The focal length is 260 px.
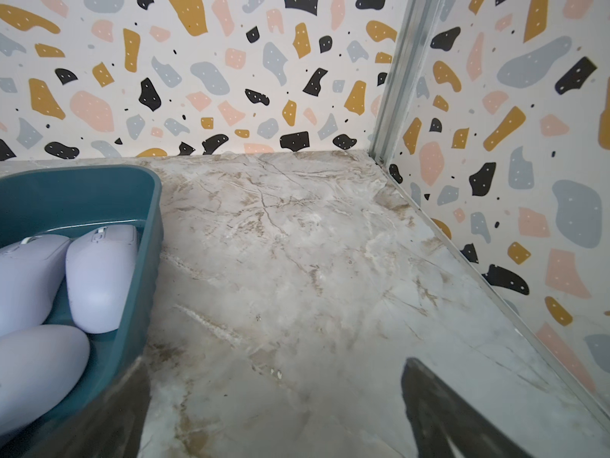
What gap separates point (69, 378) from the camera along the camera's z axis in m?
0.15

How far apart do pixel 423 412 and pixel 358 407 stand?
110 mm

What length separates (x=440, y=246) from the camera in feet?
1.03

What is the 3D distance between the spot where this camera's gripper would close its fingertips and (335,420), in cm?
10.7

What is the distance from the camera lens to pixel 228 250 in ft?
0.87

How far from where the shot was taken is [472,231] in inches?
14.62

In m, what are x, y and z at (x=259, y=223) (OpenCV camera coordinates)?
(-0.056, -0.006, 0.304)

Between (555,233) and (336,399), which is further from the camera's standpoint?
(555,233)

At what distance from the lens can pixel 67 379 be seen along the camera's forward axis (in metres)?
0.15

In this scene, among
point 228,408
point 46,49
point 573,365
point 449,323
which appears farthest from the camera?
point 46,49

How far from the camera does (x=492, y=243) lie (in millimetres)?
346

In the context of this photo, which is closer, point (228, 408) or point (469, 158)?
point (228, 408)

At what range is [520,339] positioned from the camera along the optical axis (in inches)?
9.41

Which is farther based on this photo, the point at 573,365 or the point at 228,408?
the point at 573,365

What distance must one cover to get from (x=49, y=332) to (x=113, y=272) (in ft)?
0.17

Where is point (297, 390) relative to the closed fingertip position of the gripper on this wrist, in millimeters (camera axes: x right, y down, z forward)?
(4, 56, 86)

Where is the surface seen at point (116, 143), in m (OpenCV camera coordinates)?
(-0.314, -0.132, 0.390)

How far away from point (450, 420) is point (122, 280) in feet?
0.71

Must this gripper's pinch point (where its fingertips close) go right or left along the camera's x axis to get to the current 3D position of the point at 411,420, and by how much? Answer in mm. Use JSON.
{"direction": "right", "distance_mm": 47}

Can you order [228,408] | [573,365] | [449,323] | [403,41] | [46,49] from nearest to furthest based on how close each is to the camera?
1. [228,408]
2. [449,323]
3. [573,365]
4. [46,49]
5. [403,41]

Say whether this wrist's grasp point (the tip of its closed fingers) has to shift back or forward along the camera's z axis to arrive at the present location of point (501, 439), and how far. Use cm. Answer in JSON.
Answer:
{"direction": "back", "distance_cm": 2.8}

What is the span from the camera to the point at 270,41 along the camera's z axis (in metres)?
0.37

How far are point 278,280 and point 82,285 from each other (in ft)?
0.52

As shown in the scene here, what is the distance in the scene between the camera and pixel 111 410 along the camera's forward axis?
0.07 meters

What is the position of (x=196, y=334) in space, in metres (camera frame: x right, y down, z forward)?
(-0.088, 0.079, 0.198)

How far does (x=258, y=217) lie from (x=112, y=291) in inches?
6.62

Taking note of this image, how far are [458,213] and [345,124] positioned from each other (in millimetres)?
232
